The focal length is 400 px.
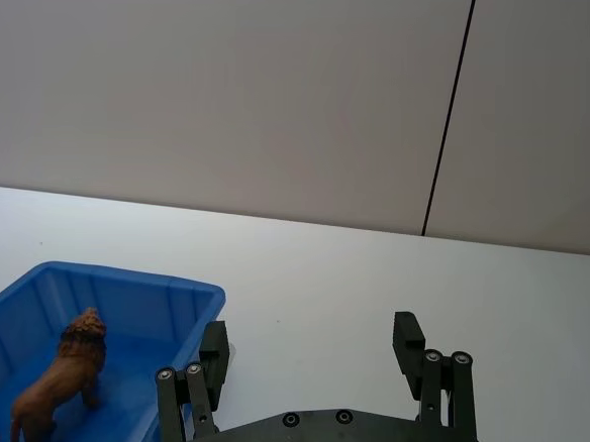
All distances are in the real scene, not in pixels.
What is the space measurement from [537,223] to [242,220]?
0.411 meters

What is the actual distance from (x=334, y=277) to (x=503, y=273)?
0.707 feet

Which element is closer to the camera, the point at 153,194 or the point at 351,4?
the point at 351,4

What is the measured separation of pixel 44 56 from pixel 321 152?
1.319ft

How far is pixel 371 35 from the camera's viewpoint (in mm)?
468

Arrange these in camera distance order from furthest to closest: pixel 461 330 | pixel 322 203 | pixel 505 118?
pixel 322 203 → pixel 505 118 → pixel 461 330

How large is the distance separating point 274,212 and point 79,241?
26.7 cm

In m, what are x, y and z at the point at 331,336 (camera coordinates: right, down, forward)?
(0.037, 0.115, 0.393)

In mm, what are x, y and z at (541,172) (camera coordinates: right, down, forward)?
(316, -63, 505)

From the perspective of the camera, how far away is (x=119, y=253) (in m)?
0.504

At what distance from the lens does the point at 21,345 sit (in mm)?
336

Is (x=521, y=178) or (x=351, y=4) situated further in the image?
(x=521, y=178)

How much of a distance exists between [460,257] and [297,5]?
37.6 centimetres

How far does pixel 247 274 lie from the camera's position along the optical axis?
1.562 ft

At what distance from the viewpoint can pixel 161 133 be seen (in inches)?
22.50

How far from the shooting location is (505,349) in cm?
38.3

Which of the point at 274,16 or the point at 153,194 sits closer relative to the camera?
the point at 274,16

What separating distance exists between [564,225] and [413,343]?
0.498 meters

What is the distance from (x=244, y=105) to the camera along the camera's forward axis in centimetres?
53.2

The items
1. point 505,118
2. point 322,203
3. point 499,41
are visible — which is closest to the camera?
point 499,41

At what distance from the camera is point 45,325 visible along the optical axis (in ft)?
1.191

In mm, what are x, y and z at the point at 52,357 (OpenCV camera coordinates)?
(-216, 122, 350)

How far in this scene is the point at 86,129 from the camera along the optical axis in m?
0.588
